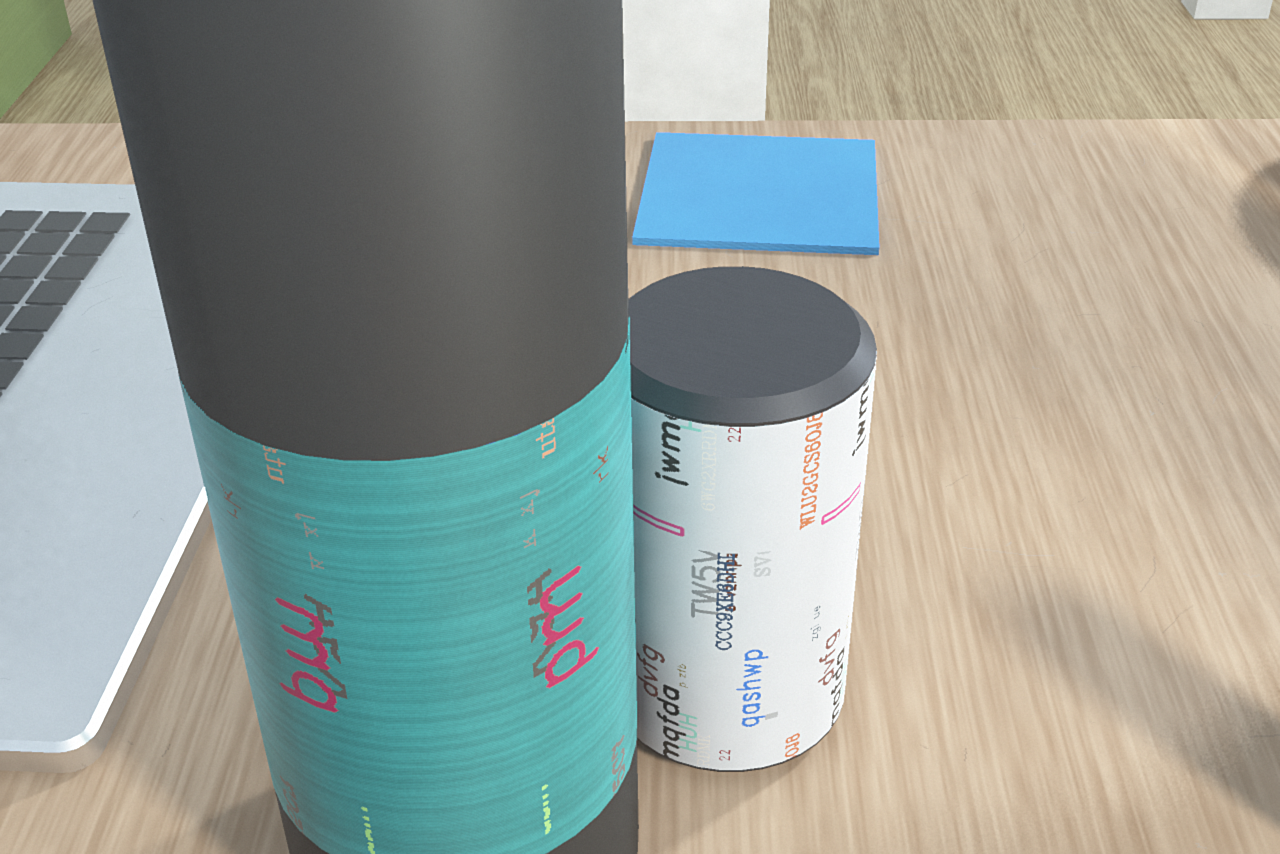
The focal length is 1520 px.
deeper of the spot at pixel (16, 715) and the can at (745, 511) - The spot at pixel (16, 715)
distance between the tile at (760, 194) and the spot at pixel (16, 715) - 38 centimetres
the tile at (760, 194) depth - 67 centimetres
